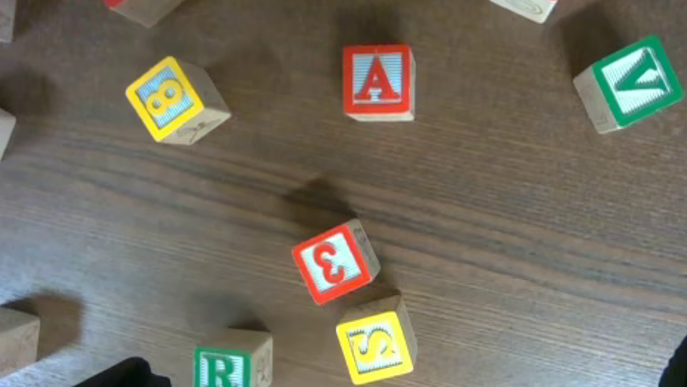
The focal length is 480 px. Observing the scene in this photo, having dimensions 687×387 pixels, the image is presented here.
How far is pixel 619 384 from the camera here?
0.228m

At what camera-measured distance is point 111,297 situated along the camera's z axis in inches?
11.31

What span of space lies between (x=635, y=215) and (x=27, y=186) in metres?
0.334

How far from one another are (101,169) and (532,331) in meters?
0.251

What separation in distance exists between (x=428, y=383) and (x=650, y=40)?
194mm

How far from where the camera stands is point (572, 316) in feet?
0.759

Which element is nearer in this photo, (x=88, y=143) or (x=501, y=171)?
(x=501, y=171)

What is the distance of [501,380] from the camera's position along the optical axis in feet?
0.790

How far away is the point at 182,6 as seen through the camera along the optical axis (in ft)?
0.880

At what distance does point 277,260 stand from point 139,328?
0.093 m

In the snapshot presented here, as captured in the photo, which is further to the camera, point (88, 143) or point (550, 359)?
point (88, 143)

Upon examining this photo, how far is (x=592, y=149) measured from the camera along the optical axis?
0.226 metres

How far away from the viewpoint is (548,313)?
0.234 m

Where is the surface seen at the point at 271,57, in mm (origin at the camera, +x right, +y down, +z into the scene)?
(-37, -71, 259)

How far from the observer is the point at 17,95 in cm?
29.3

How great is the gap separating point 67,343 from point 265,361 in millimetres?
127

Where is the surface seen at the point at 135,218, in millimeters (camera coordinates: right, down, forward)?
(-116, 14, 281)

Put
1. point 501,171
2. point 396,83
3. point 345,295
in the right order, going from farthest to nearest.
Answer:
1. point 345,295
2. point 501,171
3. point 396,83

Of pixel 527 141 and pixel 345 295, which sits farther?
pixel 345 295

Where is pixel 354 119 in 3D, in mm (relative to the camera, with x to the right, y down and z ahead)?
(6, -38, 250)

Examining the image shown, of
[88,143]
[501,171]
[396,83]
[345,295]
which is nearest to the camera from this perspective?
[396,83]

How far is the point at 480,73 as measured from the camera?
23.6 cm

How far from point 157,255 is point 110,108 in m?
0.085
